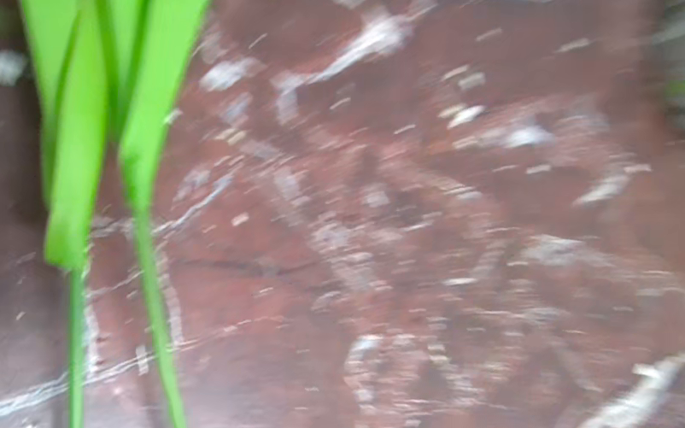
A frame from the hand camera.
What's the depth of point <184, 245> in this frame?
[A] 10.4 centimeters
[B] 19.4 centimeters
[B] 19.4 centimeters
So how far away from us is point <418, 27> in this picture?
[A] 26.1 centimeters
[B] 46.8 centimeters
[A] 26.1 centimeters
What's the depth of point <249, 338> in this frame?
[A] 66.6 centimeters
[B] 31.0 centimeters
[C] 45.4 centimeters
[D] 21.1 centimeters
[D] 21.1 centimeters
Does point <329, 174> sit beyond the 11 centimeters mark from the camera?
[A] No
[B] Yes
[B] Yes
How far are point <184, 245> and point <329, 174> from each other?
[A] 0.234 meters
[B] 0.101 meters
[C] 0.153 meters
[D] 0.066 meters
[D] 0.066 meters
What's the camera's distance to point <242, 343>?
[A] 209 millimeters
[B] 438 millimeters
[A] 209 millimeters
